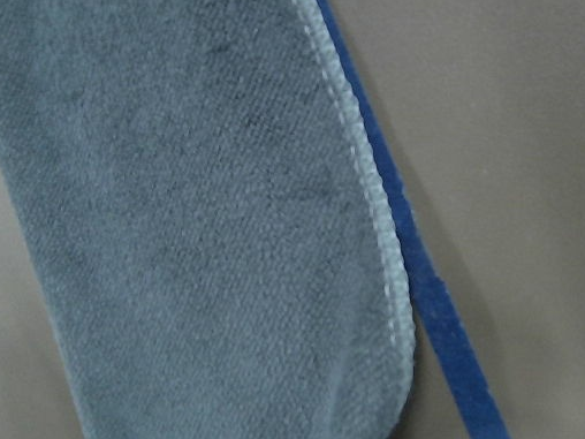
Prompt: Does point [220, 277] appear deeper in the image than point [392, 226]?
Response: yes

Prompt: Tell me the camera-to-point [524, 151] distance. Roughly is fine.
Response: about 5 inches

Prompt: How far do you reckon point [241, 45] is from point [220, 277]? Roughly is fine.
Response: about 3 inches

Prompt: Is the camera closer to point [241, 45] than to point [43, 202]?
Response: yes

